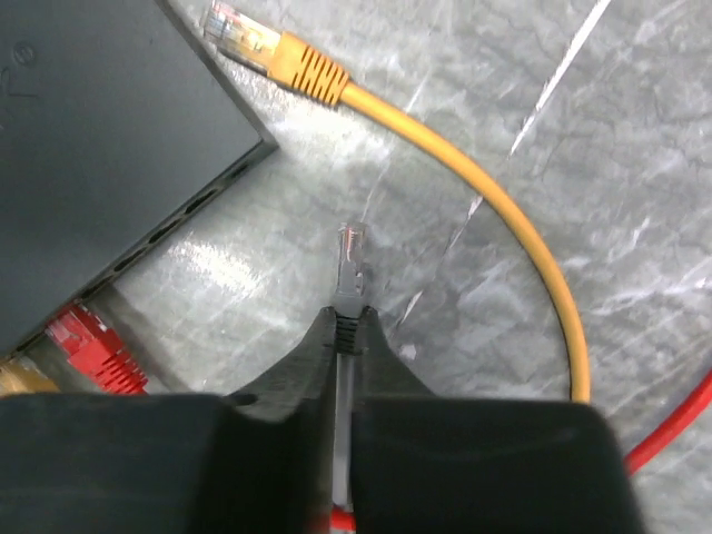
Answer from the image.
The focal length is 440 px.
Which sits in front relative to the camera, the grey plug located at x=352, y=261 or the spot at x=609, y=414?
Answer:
the grey plug located at x=352, y=261
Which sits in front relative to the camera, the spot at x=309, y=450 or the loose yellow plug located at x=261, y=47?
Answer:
the spot at x=309, y=450
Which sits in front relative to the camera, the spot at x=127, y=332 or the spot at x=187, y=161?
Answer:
the spot at x=187, y=161
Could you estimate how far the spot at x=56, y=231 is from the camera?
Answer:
roughly 12.1 centimetres
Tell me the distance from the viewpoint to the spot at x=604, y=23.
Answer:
roughly 13.5 centimetres
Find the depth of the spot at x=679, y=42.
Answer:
roughly 13.7 centimetres
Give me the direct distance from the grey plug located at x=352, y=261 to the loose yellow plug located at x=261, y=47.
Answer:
roughly 6.9 centimetres
